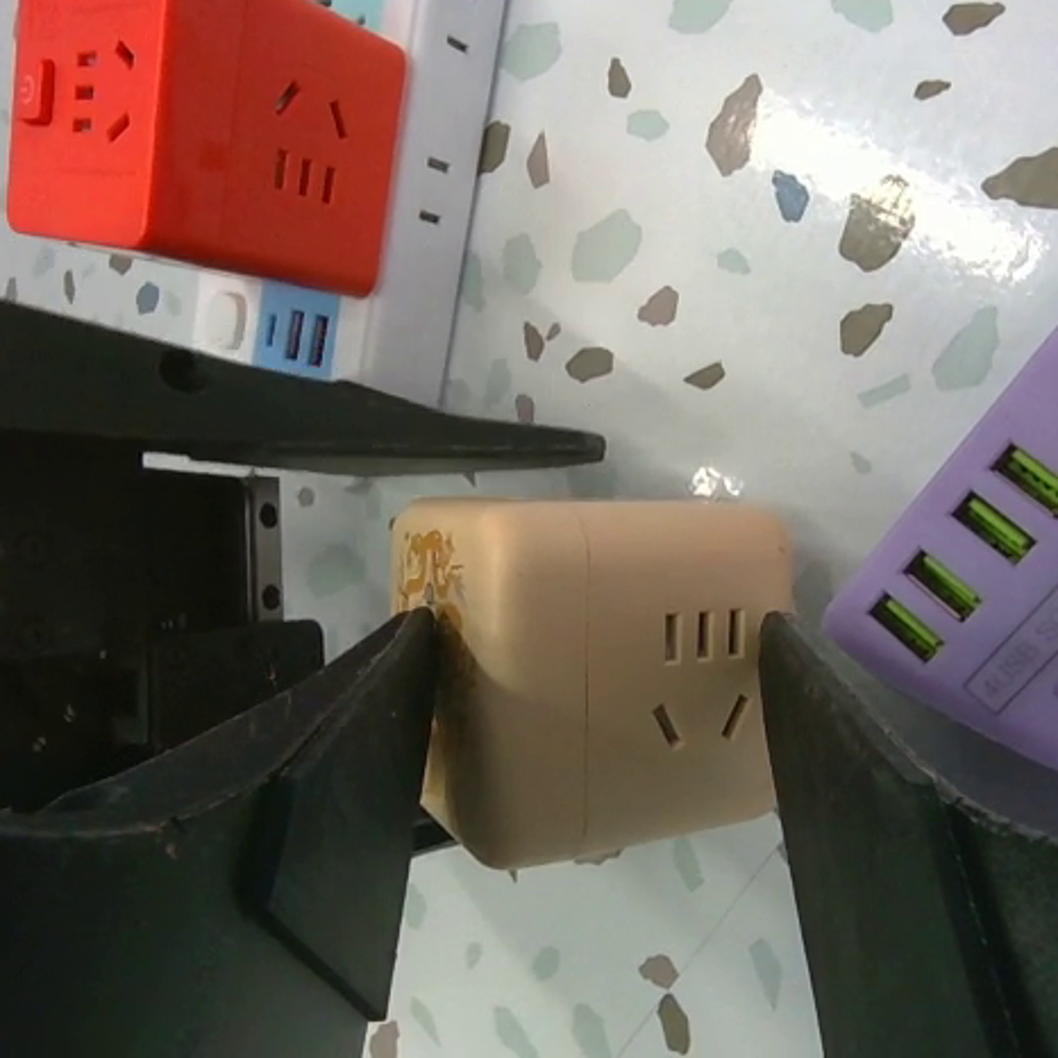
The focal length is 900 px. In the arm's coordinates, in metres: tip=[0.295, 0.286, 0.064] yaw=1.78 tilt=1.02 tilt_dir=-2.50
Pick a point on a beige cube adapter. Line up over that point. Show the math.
Beige cube adapter: at (598, 727)
Where the gripper would land: (599, 634)
Error right in the image ≈ 0.004 m
Error up in the image ≈ -0.014 m
Image right, in the arm's axes = (cos(yaw), sin(yaw)) = (cos(1.78), sin(1.78)) = (-0.208, 0.978)
Image up, in the arm's axes = (-sin(yaw), cos(yaw)) = (-0.978, -0.208)
Move = error right * image right + error up * image up = 0.004 * (-0.208, 0.978) + (-0.014) * (-0.978, -0.208) = (0.013, 0.007) m
New position = tip + move = (0.295, 0.286) + (0.013, 0.007) = (0.308, 0.293) m
Length of the move = sqrt(0.013^2 + 0.007^2) = 0.015 m
Already lined up (within 0.02 m)? 0.015 < 0.02, so yes
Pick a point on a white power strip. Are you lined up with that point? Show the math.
White power strip: at (446, 12)
Where the gripper would land: (599, 634)
Error right in the image ≈ -0.070 m
Error up in the image ≈ 0.144 m
Image right, in the arm's axes = (cos(yaw), sin(yaw)) = (cos(1.78), sin(1.78)) = (-0.208, 0.978)
Image up, in the arm's axes = (-sin(yaw), cos(yaw)) = (-0.978, -0.208)
Move = error right * image right + error up * image up = -0.070 * (-0.208, 0.978) + 0.144 * (-0.978, -0.208) = (-0.126, -0.098) m
New position = tip + move = (0.295, 0.286) + (-0.126, -0.098) = (0.169, 0.188) m
Length of the move = sqrt((-0.126)^2 + (-0.098)^2) = 0.160 m
Lined up (within 0.02 m)? 0.160 >= 0.02, so no
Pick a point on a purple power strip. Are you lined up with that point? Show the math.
Purple power strip: at (1052, 670)
Where the gripper would land: (599, 634)
Error right in the image ≈ 0.064 m
Error up in the image ≈ -0.004 m
Image right, in the arm's axes = (cos(yaw), sin(yaw)) = (cos(1.78), sin(1.78)) = (-0.208, 0.978)
Image up, in the arm's axes = (-sin(yaw), cos(yaw)) = (-0.978, -0.208)
Move = error right * image right + error up * image up = 0.064 * (-0.208, 0.978) + (-0.004) * (-0.978, -0.208) = (-0.009, 0.063) m
New position = tip + move = (0.295, 0.286) + (-0.009, 0.063) = (0.286, 0.349) m
Length of the move = sqrt((-0.009)^2 + 0.063^2) = 0.064 m
Lined up (within 0.02 m)? 0.064 >= 0.02, so no
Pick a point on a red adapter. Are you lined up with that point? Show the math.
Red adapter: at (210, 116)
Where the gripper would land: (599, 634)
Error right in the image ≈ -0.076 m
Error up in the image ≈ 0.098 m
Image right, in the arm's axes = (cos(yaw), sin(yaw)) = (cos(1.78), sin(1.78)) = (-0.208, 0.978)
Image up, in the arm's axes = (-sin(yaw), cos(yaw)) = (-0.978, -0.208)
Move = error right * image right + error up * image up = -0.076 * (-0.208, 0.978) + 0.098 * (-0.978, -0.208) = (-0.080, -0.095) m
New position = tip + move = (0.295, 0.286) + (-0.080, -0.095) = (0.215, 0.191) m
Length of the move = sqrt((-0.080)^2 + (-0.095)^2) = 0.124 m
Lined up (within 0.02 m)? 0.124 >= 0.02, so no
